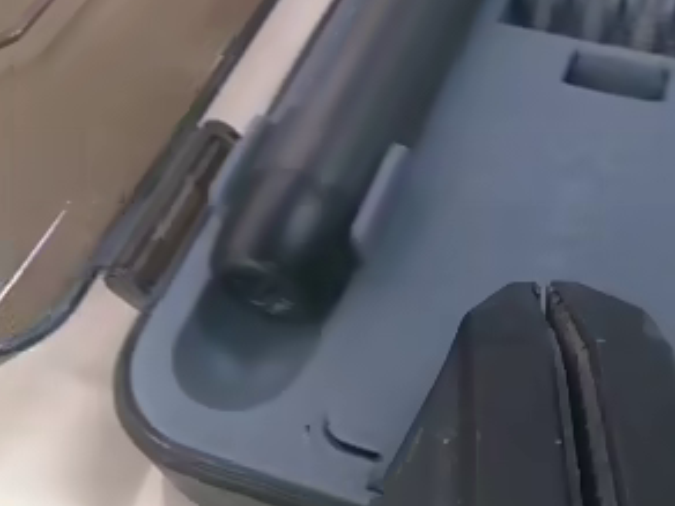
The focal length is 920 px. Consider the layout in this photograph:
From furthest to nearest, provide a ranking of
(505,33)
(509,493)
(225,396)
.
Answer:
(505,33), (225,396), (509,493)

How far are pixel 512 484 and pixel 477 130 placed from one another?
6.4 cm

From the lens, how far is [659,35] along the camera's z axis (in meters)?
0.122

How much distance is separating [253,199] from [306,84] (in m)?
0.018

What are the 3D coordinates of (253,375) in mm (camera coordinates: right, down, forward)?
(-9, 13, 102)

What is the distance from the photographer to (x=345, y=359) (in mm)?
101

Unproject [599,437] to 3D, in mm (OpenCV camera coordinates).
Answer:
(19, 13, 64)

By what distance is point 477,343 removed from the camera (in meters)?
0.077

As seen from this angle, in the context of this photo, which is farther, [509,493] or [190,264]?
[190,264]

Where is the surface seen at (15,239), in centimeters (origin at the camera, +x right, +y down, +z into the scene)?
(-3.8, -0.2, 11.4)

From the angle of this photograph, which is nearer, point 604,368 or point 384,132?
point 604,368

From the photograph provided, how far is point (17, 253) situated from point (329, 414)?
0.044m

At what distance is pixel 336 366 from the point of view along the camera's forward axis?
100 mm

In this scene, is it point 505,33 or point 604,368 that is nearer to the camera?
point 604,368

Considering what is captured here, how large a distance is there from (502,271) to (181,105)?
51 mm

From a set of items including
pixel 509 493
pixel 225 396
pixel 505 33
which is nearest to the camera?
pixel 509 493

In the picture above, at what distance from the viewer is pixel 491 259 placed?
0.105 m

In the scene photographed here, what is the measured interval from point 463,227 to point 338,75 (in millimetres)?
25

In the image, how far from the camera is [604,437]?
2.51 inches

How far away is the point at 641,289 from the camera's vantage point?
0.325 feet

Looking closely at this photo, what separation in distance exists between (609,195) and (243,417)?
5.0 centimetres

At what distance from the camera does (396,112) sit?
4.46 inches

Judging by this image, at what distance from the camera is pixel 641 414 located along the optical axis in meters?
0.065
